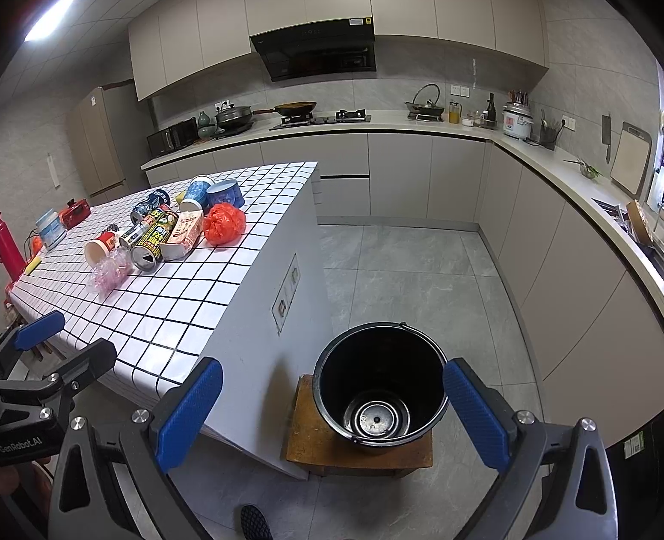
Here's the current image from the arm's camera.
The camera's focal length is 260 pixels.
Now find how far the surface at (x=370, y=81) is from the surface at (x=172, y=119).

~202.4 cm

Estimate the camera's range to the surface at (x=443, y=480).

~68.4 cm

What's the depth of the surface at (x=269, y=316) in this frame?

~49.9 cm

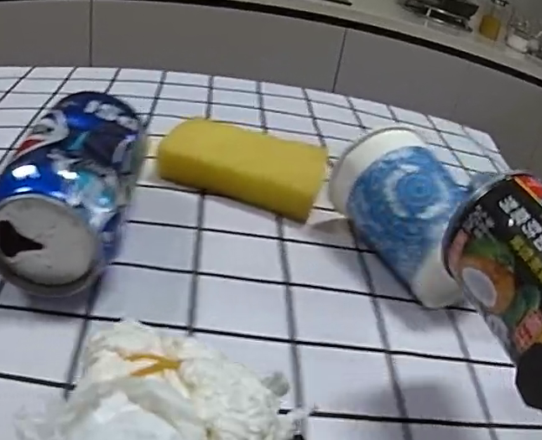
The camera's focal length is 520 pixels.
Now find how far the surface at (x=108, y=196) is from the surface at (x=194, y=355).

~11.5 cm

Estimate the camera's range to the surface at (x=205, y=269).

~25.4 cm

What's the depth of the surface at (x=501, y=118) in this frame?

~169.8 cm

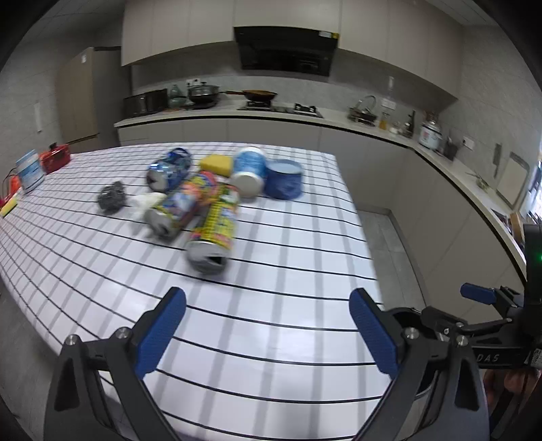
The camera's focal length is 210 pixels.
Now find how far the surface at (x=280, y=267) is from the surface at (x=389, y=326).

~18.4 cm

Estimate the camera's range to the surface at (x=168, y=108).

~178.5 cm

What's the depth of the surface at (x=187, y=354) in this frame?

~16.1 cm

